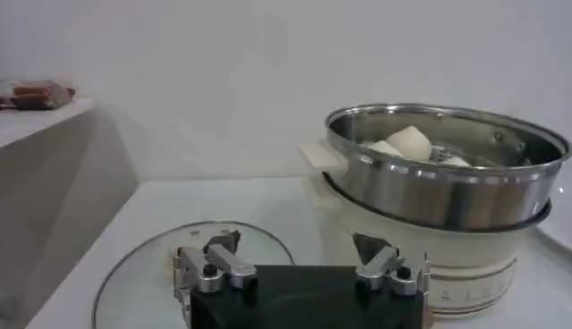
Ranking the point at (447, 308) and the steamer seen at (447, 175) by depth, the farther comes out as the point at (447, 308).
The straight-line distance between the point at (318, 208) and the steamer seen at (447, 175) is 16.7 centimetres.
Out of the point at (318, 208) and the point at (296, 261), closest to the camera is the point at (318, 208).
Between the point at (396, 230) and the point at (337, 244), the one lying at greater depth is the point at (337, 244).
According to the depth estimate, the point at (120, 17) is 59.1 centimetres from the camera.
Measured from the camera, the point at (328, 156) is 37.0 centimetres away.
